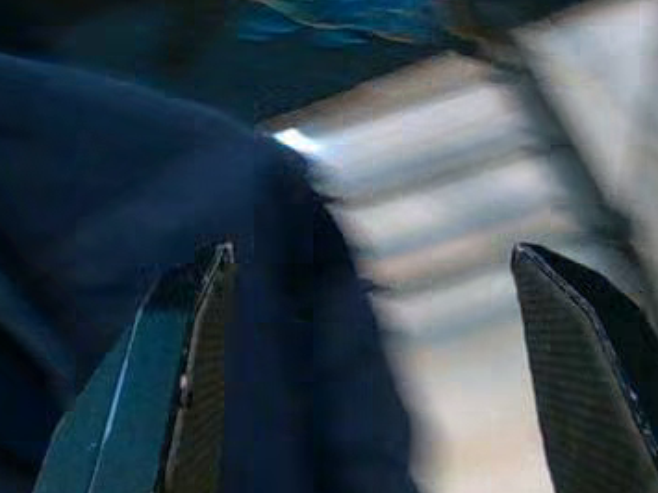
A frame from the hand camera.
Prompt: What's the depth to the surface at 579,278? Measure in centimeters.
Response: 9.7 centimeters.

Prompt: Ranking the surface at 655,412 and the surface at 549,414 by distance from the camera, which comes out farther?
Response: The surface at 549,414.

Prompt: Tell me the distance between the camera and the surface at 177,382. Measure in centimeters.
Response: 7.9 centimeters.

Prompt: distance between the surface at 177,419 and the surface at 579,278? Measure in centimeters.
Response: 5.3 centimeters.

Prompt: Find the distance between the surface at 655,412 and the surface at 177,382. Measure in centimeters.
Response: 4.8 centimeters.

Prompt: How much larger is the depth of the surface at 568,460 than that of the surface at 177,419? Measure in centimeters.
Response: 2.0 centimeters.

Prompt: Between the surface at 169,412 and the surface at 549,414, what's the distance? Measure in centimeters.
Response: 5.4 centimeters.

